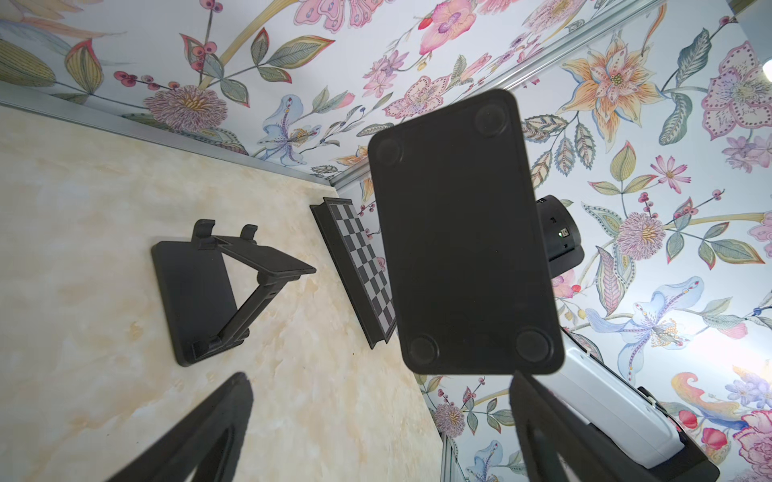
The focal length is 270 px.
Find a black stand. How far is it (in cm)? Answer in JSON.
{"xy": [207, 325], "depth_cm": 27.4}
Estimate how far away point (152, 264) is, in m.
0.257
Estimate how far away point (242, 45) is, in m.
0.295
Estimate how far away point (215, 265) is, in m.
0.309
